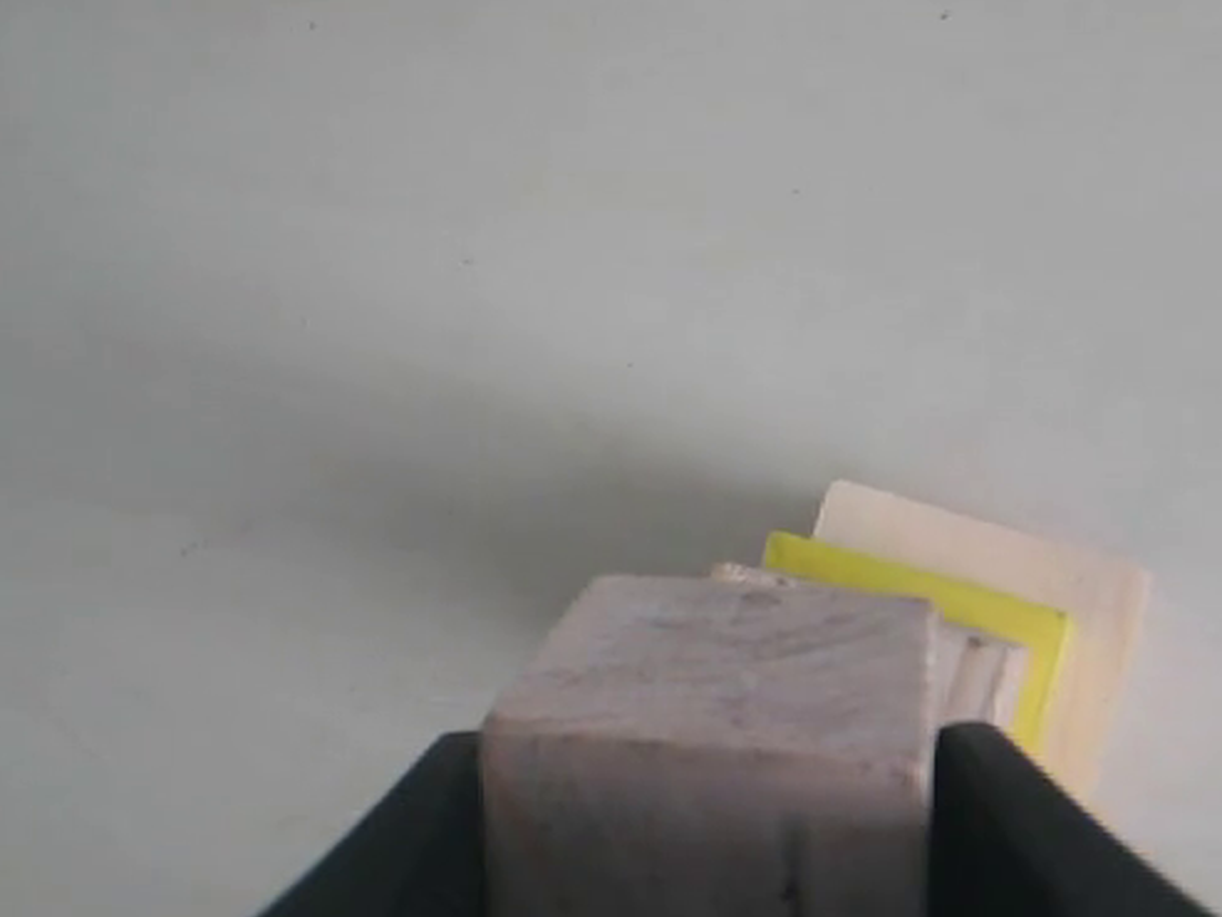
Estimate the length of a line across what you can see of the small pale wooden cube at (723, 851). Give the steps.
Actual size ≈ 3.6 cm
Endpoints: (489, 846), (923, 856)
Size in the image = sqrt((923 - 489)^2 + (856 - 846)^2) = 434 px
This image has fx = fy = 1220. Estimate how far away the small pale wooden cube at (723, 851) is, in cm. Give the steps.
Distance = focal length * actual size / size in the image = 1220 * 3.6 / 434 = 10.1 cm
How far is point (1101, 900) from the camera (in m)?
0.084
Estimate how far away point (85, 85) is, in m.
0.508
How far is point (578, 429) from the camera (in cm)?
41.8
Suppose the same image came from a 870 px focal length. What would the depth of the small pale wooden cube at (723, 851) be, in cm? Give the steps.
Distance = focal length * actual size / size in the image = 870 * 3.6 / 434 = 7.2 cm
